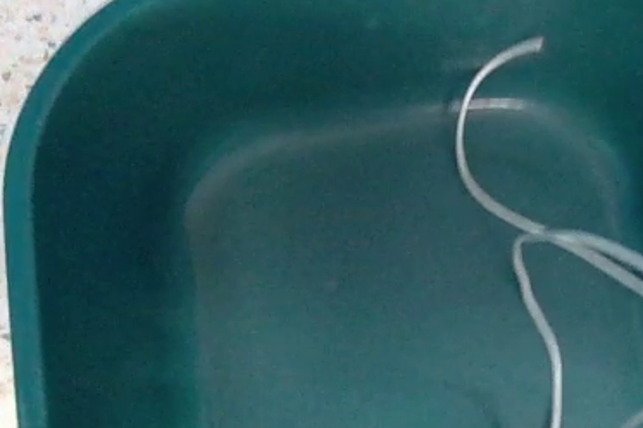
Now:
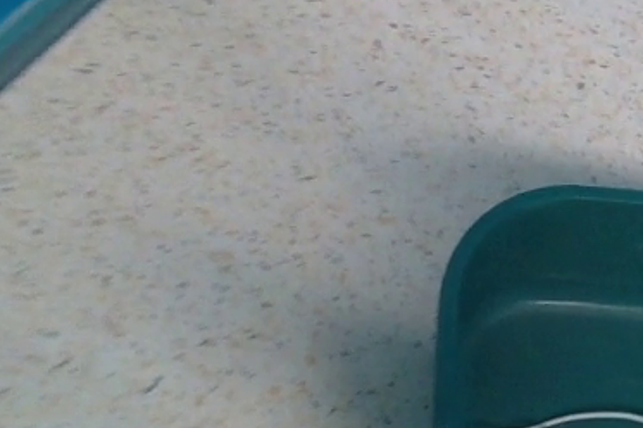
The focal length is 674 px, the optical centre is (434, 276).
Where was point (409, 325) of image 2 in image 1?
hidden
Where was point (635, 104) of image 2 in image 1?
out of view
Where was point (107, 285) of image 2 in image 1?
out of view
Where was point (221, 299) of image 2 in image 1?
out of view
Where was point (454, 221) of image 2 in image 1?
hidden
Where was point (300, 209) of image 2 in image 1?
out of view
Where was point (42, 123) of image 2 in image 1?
out of view
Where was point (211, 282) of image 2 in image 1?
out of view
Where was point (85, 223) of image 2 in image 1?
out of view
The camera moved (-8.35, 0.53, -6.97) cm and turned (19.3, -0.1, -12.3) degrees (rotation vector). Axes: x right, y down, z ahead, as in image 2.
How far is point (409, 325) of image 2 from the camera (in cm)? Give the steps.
Match in image 1: hidden, so can't triangulate
Estimated depth: about 26.4 cm
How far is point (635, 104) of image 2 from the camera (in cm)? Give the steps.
Match in image 1: out of view, so can't triangulate
Estimated depth: about 33.7 cm
